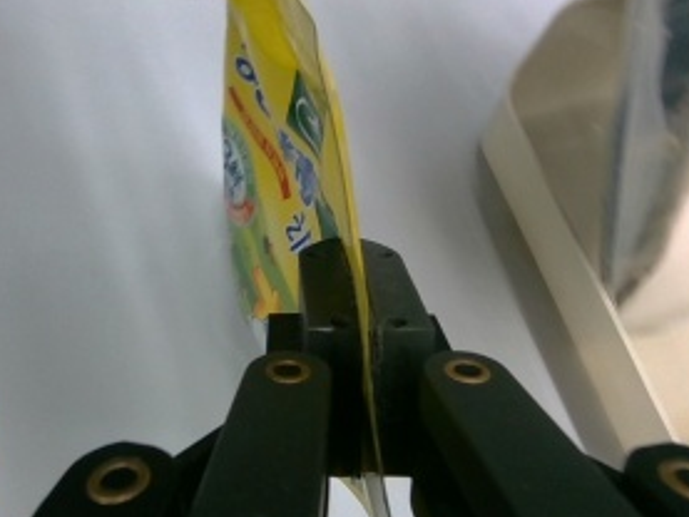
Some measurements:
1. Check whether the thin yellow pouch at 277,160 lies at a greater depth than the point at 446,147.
Nope.
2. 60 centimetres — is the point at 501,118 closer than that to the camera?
Yep.
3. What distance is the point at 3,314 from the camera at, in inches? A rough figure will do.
10 inches.
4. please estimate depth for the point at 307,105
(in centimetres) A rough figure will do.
10 centimetres.
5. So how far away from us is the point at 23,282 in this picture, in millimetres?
250 millimetres.
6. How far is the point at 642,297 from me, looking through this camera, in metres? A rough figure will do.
0.30 metres.
